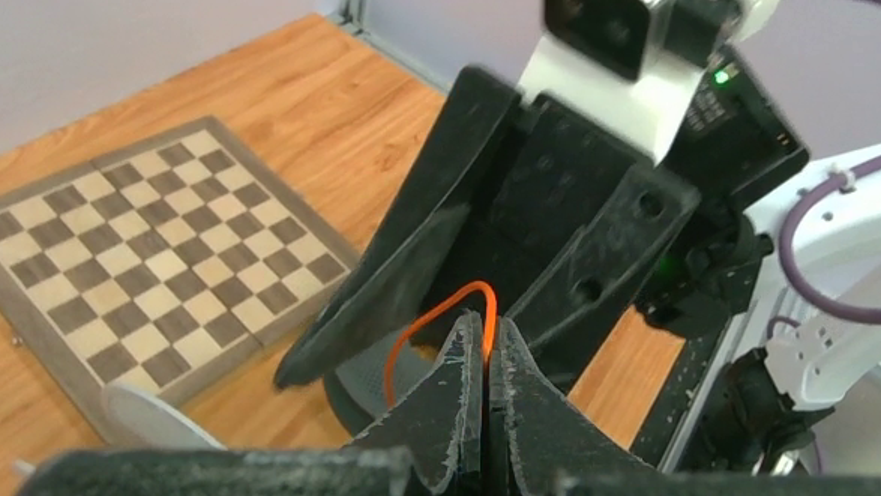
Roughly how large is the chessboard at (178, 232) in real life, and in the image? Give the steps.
Physical size ≈ 28.7 cm
Opposite edges: (19, 341), (270, 171)
Apparent size = √((270 − 19)² + (341 − 171)²) = 303 px
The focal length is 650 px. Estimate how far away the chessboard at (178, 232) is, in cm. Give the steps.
Depth = focal length × physical size ÷ apparent size = 650 × 28.7 ÷ 303 = 61.6 cm
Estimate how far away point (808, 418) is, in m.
0.573
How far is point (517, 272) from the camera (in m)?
0.234
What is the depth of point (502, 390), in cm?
9.9
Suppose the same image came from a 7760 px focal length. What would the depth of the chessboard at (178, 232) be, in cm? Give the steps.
Depth = focal length × physical size ÷ apparent size = 7760 × 28.7 ÷ 303 = 735.0 cm
